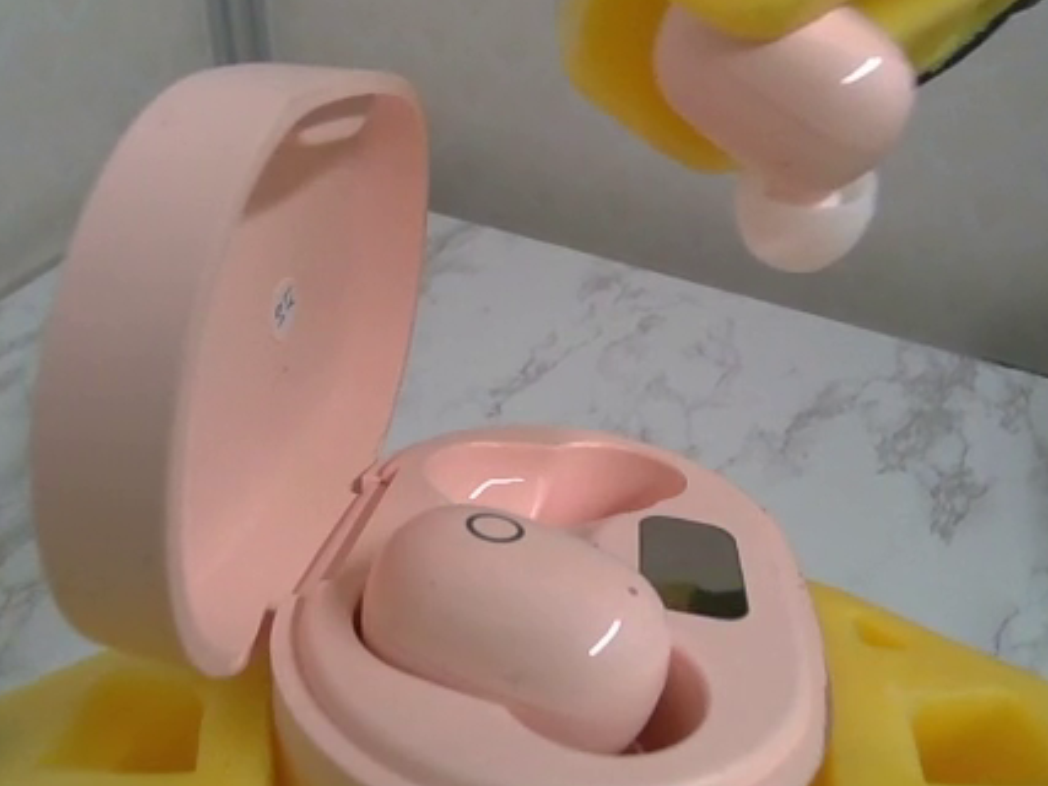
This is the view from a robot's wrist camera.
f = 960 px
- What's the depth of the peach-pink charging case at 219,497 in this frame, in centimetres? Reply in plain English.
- Along the camera's viewing axis, the peach-pink charging case at 219,497 is 6.9cm out.
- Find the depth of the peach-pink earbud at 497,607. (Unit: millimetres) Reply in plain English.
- The peach-pink earbud at 497,607 is at a depth of 58mm.
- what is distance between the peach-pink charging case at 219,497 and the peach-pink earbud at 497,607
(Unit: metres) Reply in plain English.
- Measured point to point, the peach-pink charging case at 219,497 and the peach-pink earbud at 497,607 are 0.024m apart.
